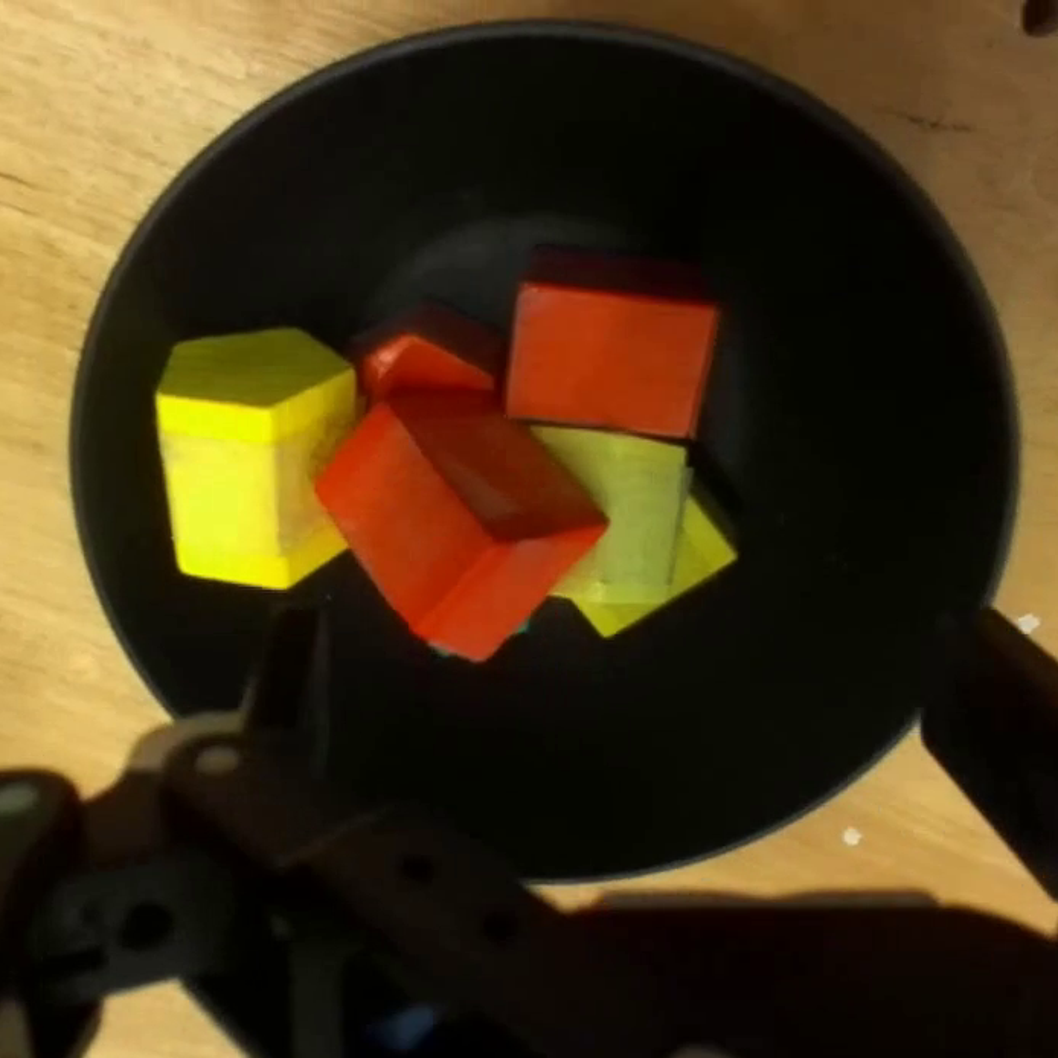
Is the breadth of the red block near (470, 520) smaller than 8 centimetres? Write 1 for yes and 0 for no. 1
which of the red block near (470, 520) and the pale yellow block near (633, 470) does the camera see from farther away The pale yellow block
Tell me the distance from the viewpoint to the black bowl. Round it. About 22 centimetres
